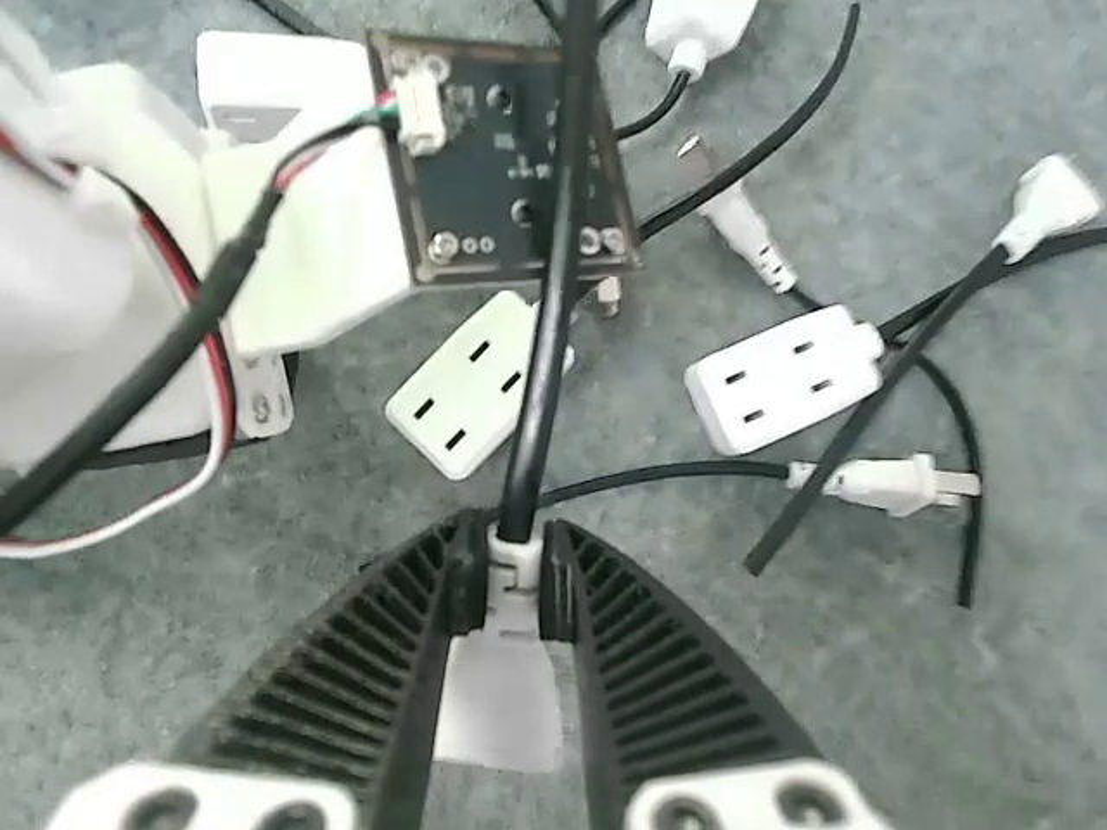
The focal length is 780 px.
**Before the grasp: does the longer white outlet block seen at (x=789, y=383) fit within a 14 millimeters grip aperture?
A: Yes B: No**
B

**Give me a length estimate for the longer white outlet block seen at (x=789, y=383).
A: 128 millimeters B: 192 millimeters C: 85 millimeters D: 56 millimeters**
D

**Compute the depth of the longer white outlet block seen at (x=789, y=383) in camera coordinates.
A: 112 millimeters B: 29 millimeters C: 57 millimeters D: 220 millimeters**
D

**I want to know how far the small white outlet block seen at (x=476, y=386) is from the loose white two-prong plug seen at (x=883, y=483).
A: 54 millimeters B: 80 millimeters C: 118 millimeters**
C

